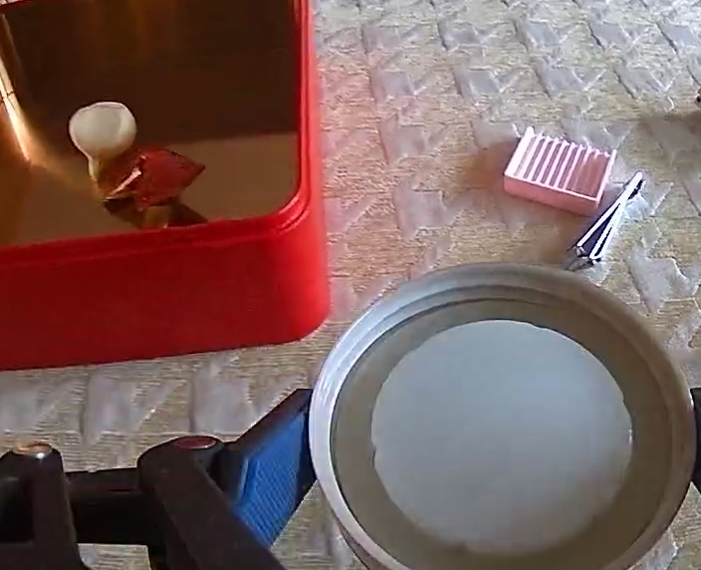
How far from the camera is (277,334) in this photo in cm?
26.8

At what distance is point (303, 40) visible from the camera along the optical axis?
0.292 m

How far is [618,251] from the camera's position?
0.936 ft

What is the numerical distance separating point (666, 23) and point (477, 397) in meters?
0.343

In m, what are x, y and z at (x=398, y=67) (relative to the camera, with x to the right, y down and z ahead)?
(0.023, -0.112, 0.375)

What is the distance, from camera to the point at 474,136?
0.336 m

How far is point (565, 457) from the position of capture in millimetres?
130

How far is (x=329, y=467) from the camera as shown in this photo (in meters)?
0.130

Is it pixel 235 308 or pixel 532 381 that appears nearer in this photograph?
pixel 532 381

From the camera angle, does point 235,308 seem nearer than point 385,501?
No

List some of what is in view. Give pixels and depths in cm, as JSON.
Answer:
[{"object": "round metal can", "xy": [502, 447], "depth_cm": 13.3}, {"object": "red tin", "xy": [114, 278], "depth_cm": 23.8}]

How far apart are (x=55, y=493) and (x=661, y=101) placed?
342 millimetres

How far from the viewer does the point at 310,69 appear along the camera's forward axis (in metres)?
0.294

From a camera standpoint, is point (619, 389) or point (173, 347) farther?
point (173, 347)

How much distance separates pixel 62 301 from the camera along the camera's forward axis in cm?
24.5

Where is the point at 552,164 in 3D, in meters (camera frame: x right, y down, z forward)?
(0.086, -0.051, 0.309)

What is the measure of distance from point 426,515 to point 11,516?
0.236 ft

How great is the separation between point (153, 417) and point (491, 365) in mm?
156
